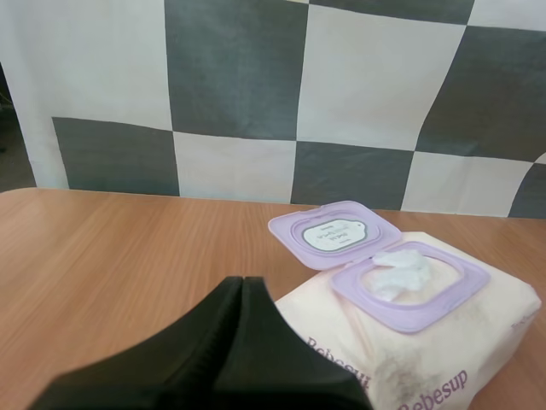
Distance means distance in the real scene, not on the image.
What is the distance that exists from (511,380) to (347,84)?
31.4 centimetres

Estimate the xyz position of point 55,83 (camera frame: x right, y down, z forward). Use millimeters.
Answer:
(-265, -143, 388)

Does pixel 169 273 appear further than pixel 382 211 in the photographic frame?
No

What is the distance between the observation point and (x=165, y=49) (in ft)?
1.192

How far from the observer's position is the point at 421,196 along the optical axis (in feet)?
1.472

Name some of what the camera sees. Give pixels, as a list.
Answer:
- wipe [401,272]
- open lid [334,235]
- pack [444,368]

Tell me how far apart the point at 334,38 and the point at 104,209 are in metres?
0.341

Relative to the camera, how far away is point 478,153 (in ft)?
1.344

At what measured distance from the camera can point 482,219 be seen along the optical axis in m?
0.454

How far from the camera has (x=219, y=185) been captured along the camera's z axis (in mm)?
447

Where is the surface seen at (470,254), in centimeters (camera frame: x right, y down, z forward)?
(22.4, 5.8, 38.5)

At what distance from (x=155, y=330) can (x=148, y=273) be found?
7.2 cm

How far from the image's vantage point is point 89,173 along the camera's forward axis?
44.5 centimetres

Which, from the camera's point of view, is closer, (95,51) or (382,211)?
(95,51)

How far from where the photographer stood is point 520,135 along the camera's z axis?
1.288ft

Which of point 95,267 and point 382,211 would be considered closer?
point 95,267

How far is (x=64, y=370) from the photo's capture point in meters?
0.234

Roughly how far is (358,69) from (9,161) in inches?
93.18
